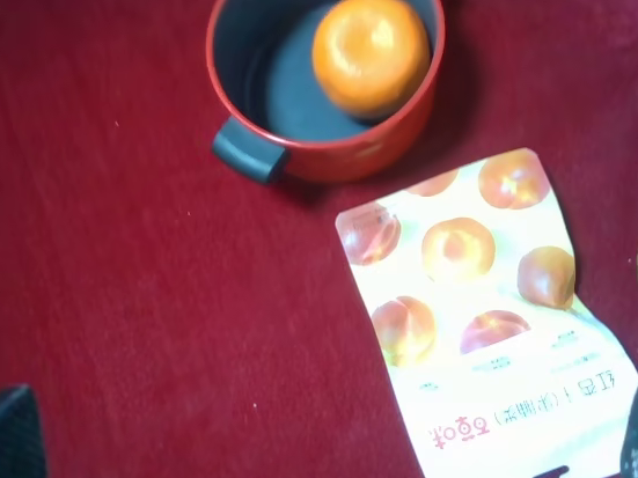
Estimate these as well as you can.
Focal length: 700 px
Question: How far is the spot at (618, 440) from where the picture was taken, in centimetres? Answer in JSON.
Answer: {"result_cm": 40.2}

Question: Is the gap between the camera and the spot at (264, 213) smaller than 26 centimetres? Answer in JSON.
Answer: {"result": false}

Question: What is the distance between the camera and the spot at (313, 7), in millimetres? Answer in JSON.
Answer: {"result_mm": 509}

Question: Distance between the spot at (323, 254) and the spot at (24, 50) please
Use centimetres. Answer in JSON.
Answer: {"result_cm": 28.5}

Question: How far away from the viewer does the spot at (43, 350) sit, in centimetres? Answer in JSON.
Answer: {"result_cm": 47.2}

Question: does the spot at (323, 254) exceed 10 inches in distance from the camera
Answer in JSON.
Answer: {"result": true}

